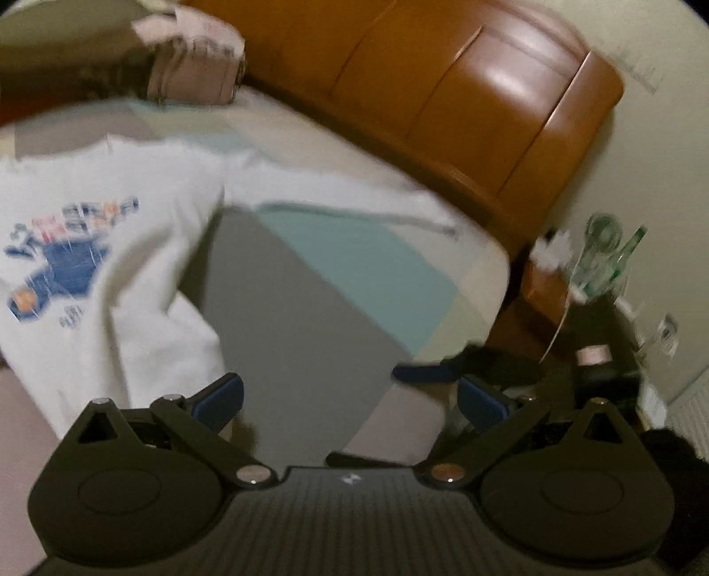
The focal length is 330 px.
**Question:** Could you estimate how far the bottle located at <621, 257> is from the camera? Use a full sentence.
**Answer:** In camera coordinates, the bottle located at <621, 257> has a depth of 59.4 cm.

**Question:** Which object lies further away from the lens, point <444, 393> or point <502, 165>? Use a full sentence.
**Answer:** Depth comparison of point <444, 393> and point <502, 165>: the farther is point <502, 165>.

**Question:** Distance of the wooden headboard located at <443, 110> relative to the bottle located at <621, 257>? Use a full sentence.
**Answer:** The wooden headboard located at <443, 110> lies at a distance from the bottle located at <621, 257> of about 55.5 cm.

**Question:** Distance from camera: which is greater, point <122, 343> or point <407, 136>? Use a full sentence.
**Answer:** Given point <122, 343> and point <407, 136>, the farther one from the lens is point <407, 136>.

**Question:** Answer this for the image: point <445, 107> closer to the camera than point <294, 193>?
**Answer:** no

**Question:** If I'm looking through this camera, how far away is the wooden headboard located at <443, 110>? Use a full sentence.
**Answer:** Judging by eye, the wooden headboard located at <443, 110> is 66.1 cm from the camera.

**Question:** Please verify whether the lens is less than 28 cm from point <473, 144>.
**Answer:** no

**Question:** Between point <407, 136> and point <294, 193>, what's the distance? Use a full sentence.
**Answer:** The direct distance between point <407, 136> and point <294, 193> works out to 45.0 cm.

